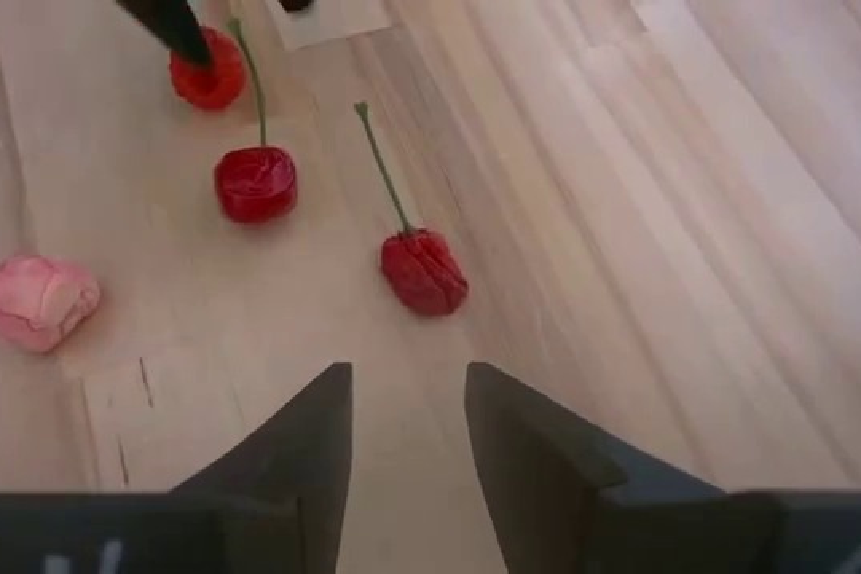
How far must the end effector move forward until its tips are level with the green stem at pixel (362, 104)?
(A) 9.3 cm
(B) 16.0 cm
Answer: A
Is the green stem at pixel (362, 104) left or right of the gripper, and by how much? Measure in centimeters.
Answer: Left 1.3 cm
